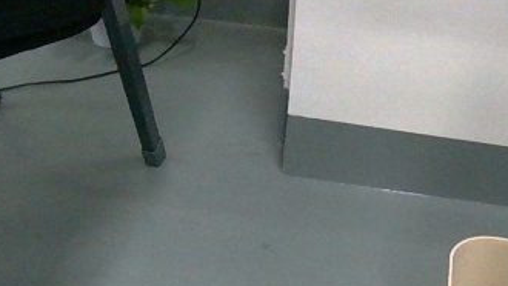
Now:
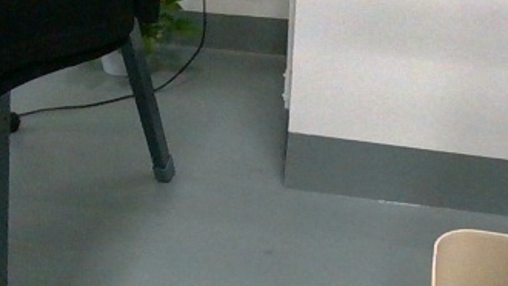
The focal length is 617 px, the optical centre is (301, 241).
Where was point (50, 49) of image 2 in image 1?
[2, 30]
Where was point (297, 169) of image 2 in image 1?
[297, 155]
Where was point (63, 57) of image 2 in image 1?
[21, 39]
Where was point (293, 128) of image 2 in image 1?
[293, 110]
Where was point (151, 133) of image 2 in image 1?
[139, 114]
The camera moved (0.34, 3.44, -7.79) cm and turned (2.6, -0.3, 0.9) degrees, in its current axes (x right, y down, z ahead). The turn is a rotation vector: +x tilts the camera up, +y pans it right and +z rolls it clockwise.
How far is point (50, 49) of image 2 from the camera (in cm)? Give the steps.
Match in image 1: (2, 30)
Lens distortion: small
Corrected for the turn = (2, 30) rotated by (-2.6, 0.3, -0.9) degrees = (7, 66)
Parallax in x = 7 − 50 = -43 px
Pixels from centre = 7 − 301 = -294 px
Depth = (focal length × move right − pixels from centre × move ahead) / parallax = (617 × 0.34 − (-294) × (-7.79)) / (-43) = (209.78 − 2290.26) / (-43) = -2080.48 / (-43) = 48.4 cm
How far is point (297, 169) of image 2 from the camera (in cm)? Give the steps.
Match in image 1: (297, 155)
Lens distortion: small
Corrected for the turn = (297, 155) rotated by (-2.6, 0.3, -0.9) degrees = (299, 183)
Parallax in y = 183 − 169 = 14 px
Pixels from centre = 183 − 241 = -58 px
Depth = (focal length × move down − pixels from centre × move ahead) / parallax = (617 × 3.44 − (-58) × (-7.79)) / 14 = (2122.48 − 451.82) / 14 = 1670.66 / 14 = 119.3 cm
